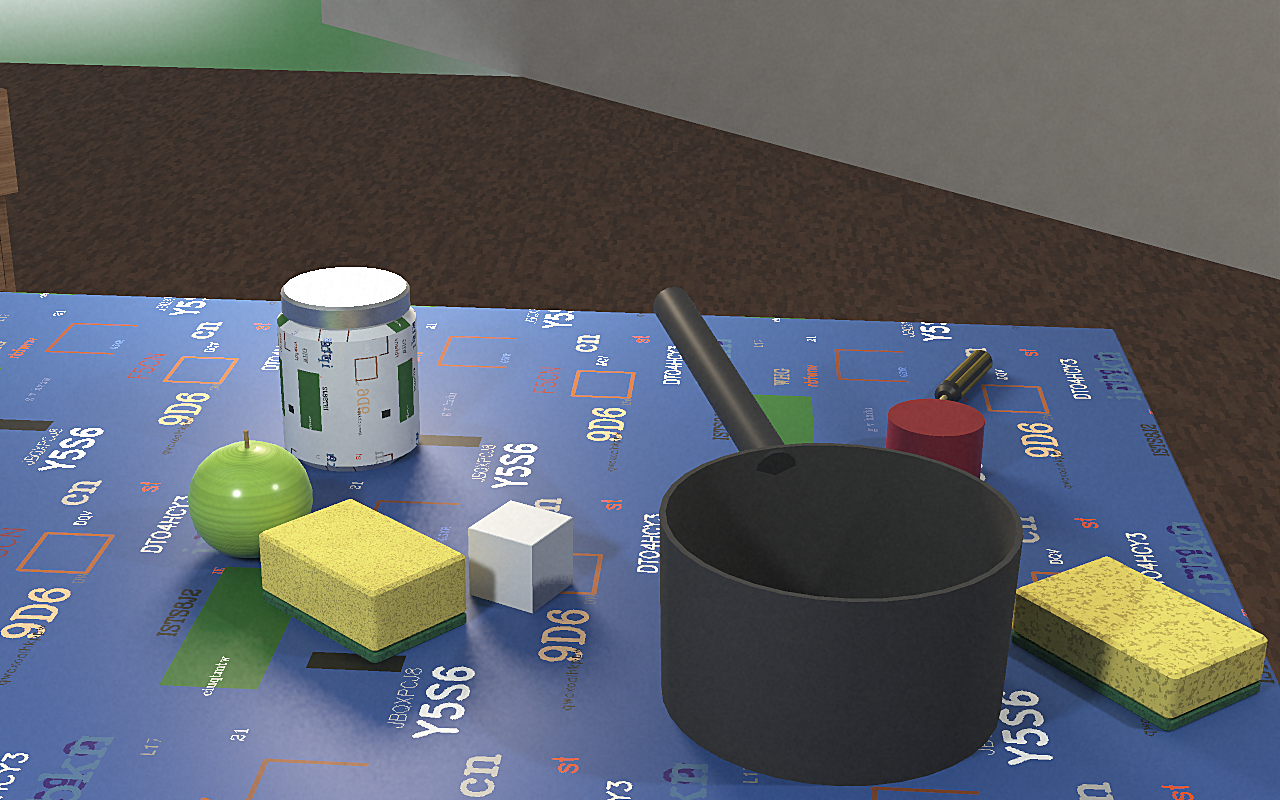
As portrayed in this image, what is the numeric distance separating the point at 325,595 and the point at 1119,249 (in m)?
3.37

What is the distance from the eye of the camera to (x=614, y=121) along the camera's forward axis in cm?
506.1

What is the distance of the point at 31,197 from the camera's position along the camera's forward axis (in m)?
4.36

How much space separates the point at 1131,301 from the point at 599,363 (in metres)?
2.65

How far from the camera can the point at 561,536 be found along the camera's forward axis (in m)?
1.03

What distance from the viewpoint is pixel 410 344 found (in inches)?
46.17

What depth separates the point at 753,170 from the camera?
464.5 cm

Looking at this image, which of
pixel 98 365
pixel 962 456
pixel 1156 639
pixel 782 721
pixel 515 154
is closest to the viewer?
pixel 782 721

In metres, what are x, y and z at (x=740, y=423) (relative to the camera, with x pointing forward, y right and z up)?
(1.010, 0.052, -0.012)

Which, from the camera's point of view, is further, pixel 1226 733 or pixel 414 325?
pixel 414 325

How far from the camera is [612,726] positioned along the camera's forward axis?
918 millimetres

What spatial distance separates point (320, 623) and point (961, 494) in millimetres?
331

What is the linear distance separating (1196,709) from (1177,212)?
331.0 cm

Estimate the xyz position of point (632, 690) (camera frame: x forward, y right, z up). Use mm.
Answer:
(948, -4, -142)

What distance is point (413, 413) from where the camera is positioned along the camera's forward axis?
1191 millimetres

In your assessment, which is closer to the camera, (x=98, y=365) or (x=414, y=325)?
(x=414, y=325)

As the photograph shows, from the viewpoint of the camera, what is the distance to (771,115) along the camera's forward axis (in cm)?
485.3
